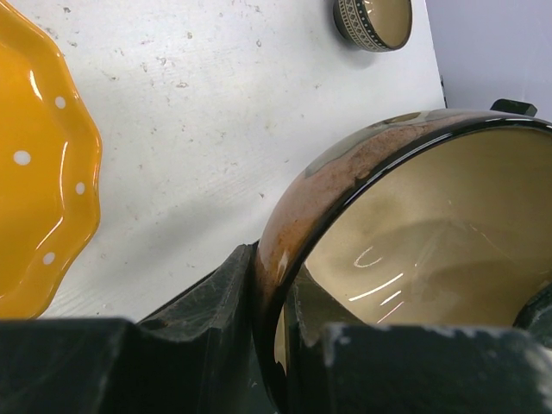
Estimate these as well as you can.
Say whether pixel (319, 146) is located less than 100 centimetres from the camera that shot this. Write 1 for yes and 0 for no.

1

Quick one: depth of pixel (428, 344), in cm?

3.2

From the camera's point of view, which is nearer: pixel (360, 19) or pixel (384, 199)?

pixel (384, 199)

